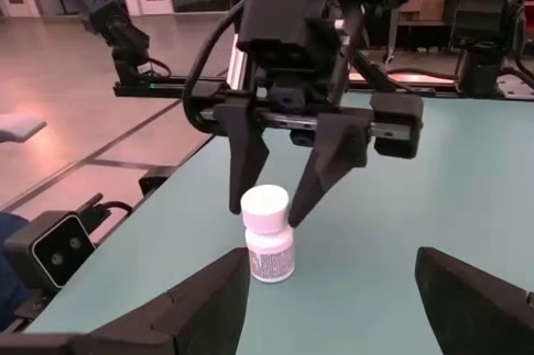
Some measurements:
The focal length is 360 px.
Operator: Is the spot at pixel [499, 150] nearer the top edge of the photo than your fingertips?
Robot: Yes.
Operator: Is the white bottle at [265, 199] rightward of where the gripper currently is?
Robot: No.
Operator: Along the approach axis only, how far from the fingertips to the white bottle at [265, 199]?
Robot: ~130 mm.
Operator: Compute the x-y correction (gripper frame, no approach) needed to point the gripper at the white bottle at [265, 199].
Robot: 33 mm left; 29 mm down.
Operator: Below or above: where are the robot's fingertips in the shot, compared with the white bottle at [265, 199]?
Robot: Below.
